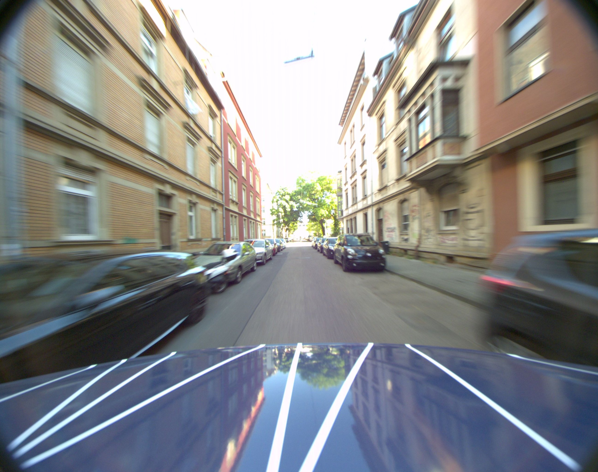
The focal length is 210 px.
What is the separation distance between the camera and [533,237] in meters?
5.49

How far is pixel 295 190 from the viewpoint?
56664mm

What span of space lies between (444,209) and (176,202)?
40.0ft

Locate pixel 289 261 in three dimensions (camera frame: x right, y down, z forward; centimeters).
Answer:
(-71, 154, 1426)

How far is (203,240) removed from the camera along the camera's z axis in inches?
505

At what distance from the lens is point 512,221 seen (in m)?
6.02

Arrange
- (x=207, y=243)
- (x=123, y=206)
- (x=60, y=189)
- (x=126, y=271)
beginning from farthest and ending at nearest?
(x=207, y=243) → (x=123, y=206) → (x=60, y=189) → (x=126, y=271)

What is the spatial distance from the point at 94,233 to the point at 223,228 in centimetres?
1011

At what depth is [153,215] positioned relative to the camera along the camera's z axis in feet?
28.0

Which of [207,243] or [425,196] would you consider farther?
[207,243]

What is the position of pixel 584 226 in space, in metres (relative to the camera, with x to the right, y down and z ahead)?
(6.04, -0.25, 4.46)

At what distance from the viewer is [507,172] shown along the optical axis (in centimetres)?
611

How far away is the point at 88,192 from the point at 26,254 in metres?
2.35

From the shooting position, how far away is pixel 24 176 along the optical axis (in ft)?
14.8

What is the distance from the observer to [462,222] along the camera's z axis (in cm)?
770

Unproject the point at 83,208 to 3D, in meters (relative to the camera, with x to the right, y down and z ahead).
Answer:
(-6.31, -0.88, 6.13)

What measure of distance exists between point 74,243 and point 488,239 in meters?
12.2

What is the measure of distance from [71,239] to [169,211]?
4384mm

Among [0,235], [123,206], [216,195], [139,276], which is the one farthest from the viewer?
[216,195]

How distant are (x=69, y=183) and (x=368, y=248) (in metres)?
9.85

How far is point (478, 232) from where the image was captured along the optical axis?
709 centimetres

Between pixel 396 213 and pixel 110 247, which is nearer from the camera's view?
pixel 110 247

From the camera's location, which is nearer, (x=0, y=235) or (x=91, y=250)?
(x=0, y=235)
